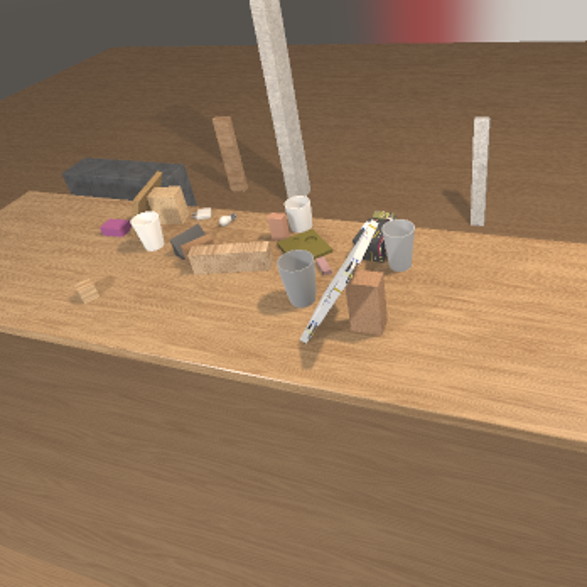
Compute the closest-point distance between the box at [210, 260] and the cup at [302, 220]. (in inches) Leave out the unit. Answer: 5.0
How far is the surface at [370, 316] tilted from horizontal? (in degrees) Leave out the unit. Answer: 90
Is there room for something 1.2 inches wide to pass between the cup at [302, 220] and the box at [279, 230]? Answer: no
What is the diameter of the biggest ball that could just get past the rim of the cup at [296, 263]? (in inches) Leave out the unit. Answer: 3.0
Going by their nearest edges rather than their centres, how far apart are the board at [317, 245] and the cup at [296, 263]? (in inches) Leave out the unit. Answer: 3.8
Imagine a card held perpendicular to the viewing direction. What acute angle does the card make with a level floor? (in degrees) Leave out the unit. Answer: 51
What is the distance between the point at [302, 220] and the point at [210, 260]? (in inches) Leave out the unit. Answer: 10.5
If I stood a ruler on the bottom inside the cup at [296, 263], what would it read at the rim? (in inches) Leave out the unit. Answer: 4.3
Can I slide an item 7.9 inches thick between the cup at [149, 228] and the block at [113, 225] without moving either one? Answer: no
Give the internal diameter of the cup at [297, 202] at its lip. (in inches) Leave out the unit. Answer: 2.5
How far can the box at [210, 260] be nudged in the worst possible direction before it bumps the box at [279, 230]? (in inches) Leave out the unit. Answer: 3.4
